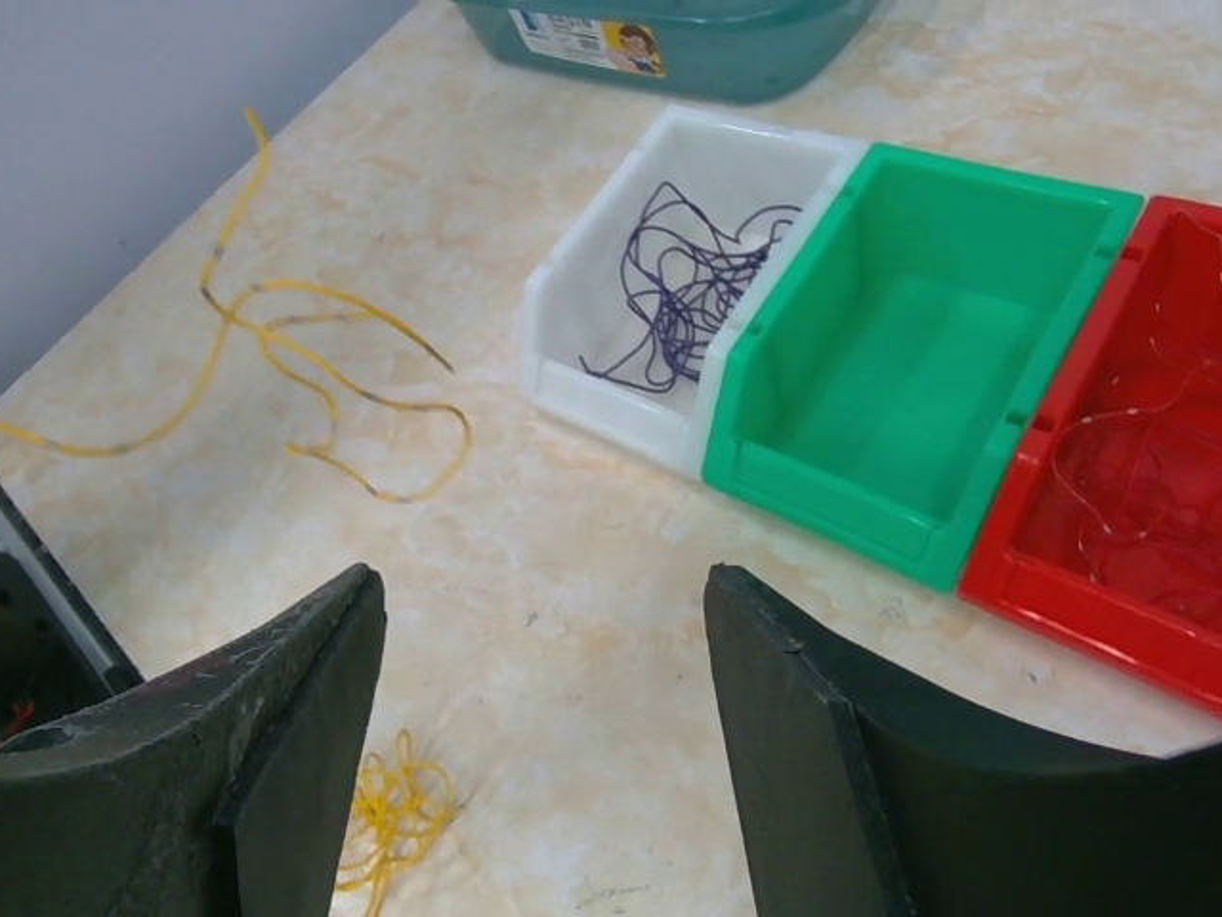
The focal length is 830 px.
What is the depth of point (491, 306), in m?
0.54
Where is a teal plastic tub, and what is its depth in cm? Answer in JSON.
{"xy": [707, 48], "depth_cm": 52.3}
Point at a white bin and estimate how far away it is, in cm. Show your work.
Position in the image: (739, 163)
Endpoints: (587, 430), (746, 120)
Size in the image = sqrt((746 - 587)**2 + (430 - 120)**2) = 348 px
True size ~ 18.4 cm
Distance = focal length * true size / size in the image = 830 * 18.4 / 348 = 43.9 cm
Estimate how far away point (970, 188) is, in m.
0.38
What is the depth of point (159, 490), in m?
0.55
